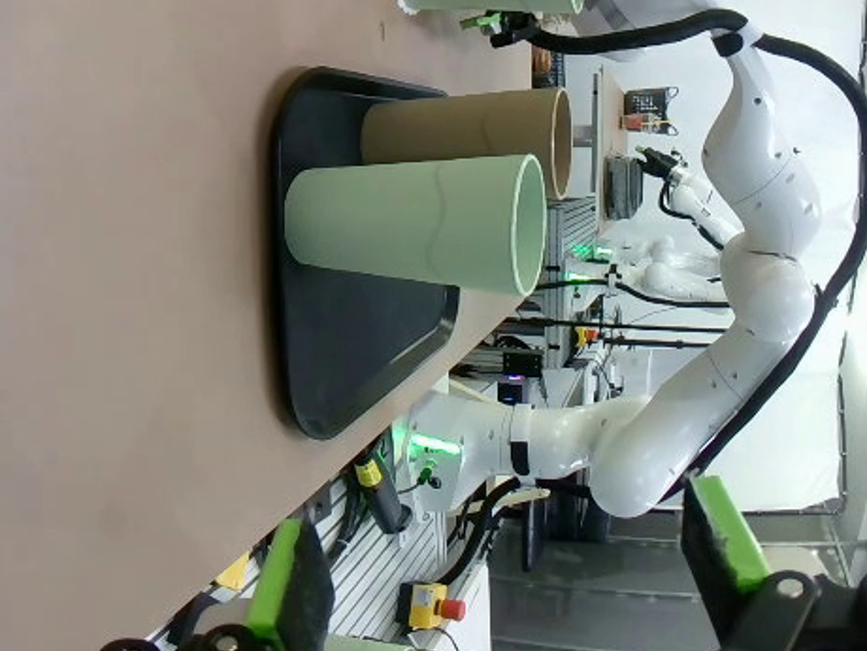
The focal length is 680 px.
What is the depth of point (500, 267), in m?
0.37
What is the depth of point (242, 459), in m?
0.39
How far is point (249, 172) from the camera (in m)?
0.39
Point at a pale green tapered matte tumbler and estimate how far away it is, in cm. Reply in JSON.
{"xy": [460, 223], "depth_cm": 37.0}
